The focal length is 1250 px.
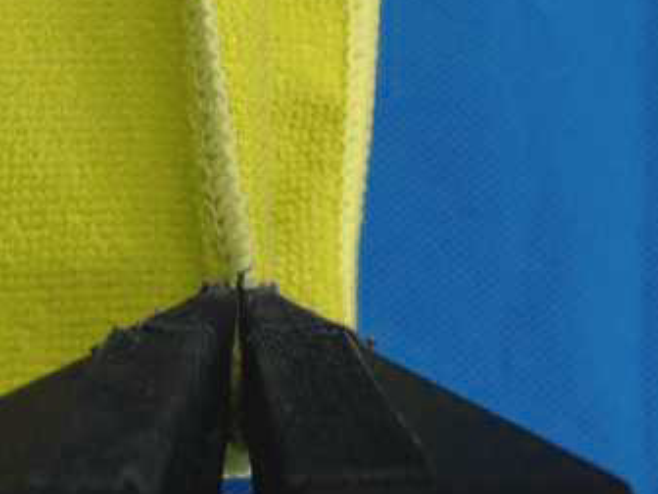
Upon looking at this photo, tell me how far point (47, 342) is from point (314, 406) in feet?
0.251

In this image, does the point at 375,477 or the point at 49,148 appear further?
the point at 49,148

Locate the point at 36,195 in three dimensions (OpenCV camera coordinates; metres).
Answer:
(-0.045, -0.008, 0.189)

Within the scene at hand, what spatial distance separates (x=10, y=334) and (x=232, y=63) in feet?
0.171

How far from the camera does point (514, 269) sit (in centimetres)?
21.2

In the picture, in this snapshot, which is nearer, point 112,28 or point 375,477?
point 375,477

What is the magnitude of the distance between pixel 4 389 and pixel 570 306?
0.311 feet

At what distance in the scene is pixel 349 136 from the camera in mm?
189

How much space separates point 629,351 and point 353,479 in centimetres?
12.6

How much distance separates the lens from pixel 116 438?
10.4cm

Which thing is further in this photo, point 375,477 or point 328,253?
point 328,253

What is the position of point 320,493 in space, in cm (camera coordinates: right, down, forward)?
(-0.1, 1.9, 9.6)

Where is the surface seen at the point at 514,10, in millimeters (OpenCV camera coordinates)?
(32, -41, 224)

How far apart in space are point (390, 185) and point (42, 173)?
58 millimetres

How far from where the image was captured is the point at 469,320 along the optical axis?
20.9 centimetres

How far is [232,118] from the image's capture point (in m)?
0.185

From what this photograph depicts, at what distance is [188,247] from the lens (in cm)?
18.4

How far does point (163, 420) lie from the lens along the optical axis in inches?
4.31

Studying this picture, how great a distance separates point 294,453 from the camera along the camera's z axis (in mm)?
103

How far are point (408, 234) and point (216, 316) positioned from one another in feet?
0.216

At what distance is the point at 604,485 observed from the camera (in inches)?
3.72
